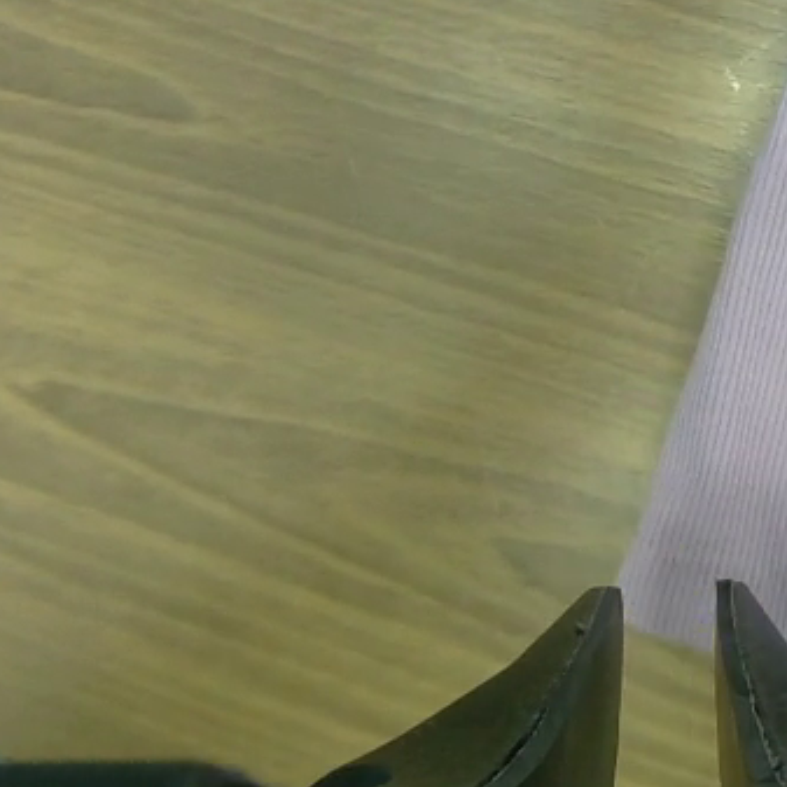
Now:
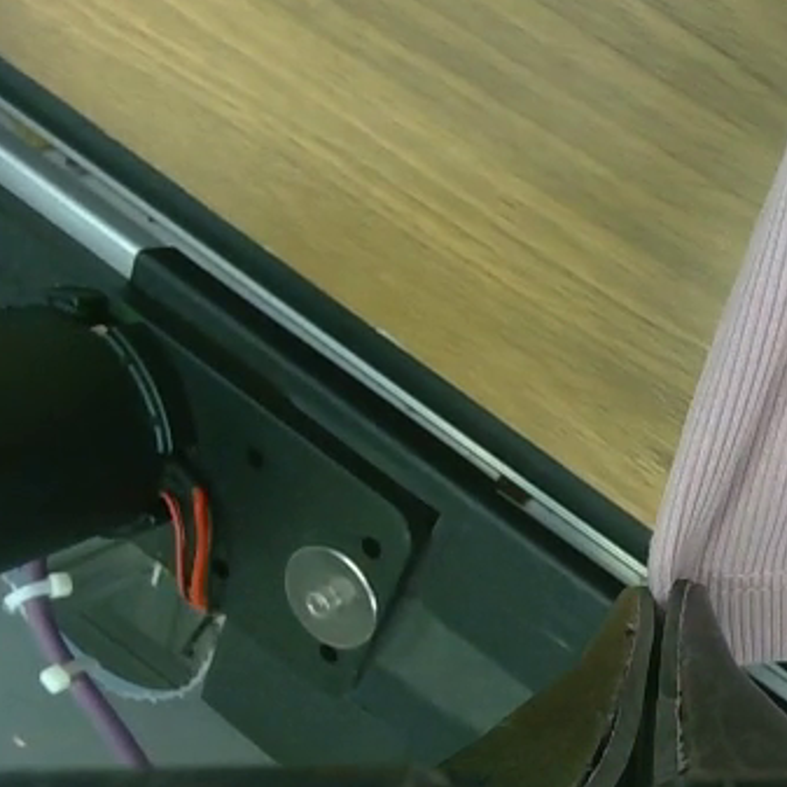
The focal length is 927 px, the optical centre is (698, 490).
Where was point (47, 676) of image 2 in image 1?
out of view
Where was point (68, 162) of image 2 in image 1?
out of view
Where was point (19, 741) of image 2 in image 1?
out of view
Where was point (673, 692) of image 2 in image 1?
on the gripper
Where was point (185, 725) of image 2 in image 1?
out of view
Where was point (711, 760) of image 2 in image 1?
on the gripper
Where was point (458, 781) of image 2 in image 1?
on the gripper
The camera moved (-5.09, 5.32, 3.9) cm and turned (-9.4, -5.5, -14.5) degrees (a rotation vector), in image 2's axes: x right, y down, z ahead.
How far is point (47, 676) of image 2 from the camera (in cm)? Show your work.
Match in image 1: out of view, so can't triangulate
Depth by eye: about 30.3 cm
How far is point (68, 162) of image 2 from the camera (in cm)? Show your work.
Match in image 1: out of view, so can't triangulate
Depth by eye: about 24.2 cm
